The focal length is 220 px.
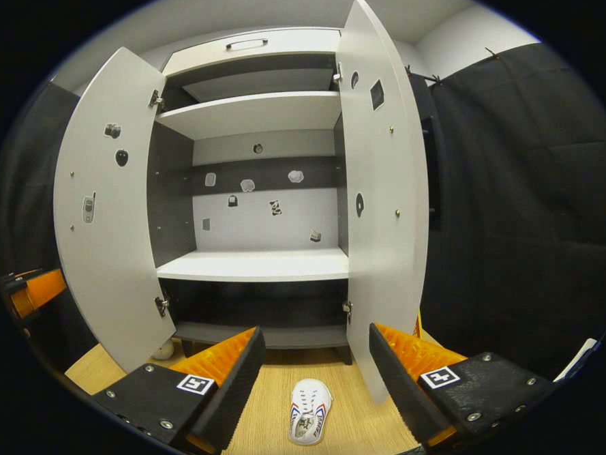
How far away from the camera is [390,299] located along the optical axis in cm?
22.4

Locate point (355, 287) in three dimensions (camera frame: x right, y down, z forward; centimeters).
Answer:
(9.6, 12.6, 37.9)

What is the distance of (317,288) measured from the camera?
0.739 meters

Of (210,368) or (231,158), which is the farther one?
(231,158)

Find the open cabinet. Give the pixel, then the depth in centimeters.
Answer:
[255, 261], 56.1 centimeters

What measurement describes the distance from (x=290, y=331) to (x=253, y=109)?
67.1cm

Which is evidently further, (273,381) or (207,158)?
(207,158)

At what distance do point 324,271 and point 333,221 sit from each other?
0.991ft

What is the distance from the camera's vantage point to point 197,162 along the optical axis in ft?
2.270

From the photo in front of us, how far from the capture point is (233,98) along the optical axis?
437 millimetres

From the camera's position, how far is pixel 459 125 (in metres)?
0.779

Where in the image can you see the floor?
[351,432]

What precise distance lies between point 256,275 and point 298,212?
0.334 meters

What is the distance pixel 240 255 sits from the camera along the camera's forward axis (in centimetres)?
64.1

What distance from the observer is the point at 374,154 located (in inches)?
10.00

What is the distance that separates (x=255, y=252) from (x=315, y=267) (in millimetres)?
252

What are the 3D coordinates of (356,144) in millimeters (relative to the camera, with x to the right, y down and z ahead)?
(88, -156, 330)

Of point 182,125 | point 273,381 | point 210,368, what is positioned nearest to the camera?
point 210,368

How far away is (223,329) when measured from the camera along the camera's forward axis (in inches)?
19.27
